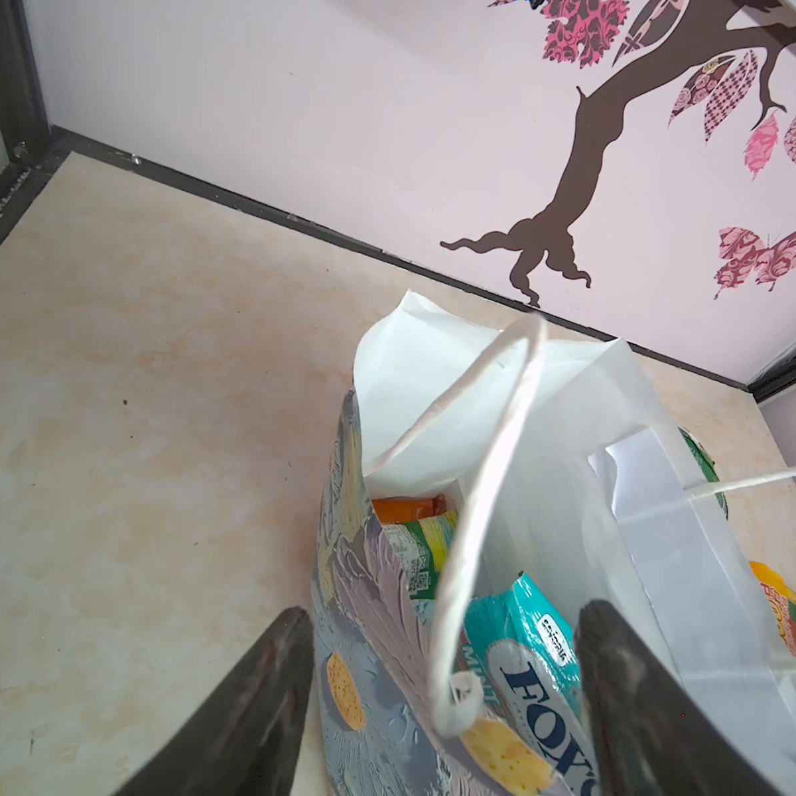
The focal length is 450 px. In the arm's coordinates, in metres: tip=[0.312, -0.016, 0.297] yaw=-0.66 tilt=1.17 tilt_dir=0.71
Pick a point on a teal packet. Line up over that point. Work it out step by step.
Teal packet: pixel (523, 647)
Spot straight below the gripper: (266, 716)
Error right in the picture ≈ 0.100 m
Error up in the picture ≈ 0.019 m
Picture right, in the arm's axes = (cos(yaw), sin(yaw)) = (cos(-0.66), sin(-0.66)) = (0.790, -0.613)
Picture up, in the arm's axes = (-sin(yaw), cos(yaw)) = (0.613, 0.790)
Move = error right × picture right + error up × picture up = 0.100 × (0.790, -0.613) + 0.019 × (0.613, 0.790) = (0.091, -0.046) m
Target = tip + move = (0.312, -0.016) + (0.091, -0.046) = (0.403, -0.062) m
Distance to move = √(0.091² + (-0.046)²) = 0.102 m
Lined up before the move (within 0.02 m)? 0.102 ≥ 0.02, so no
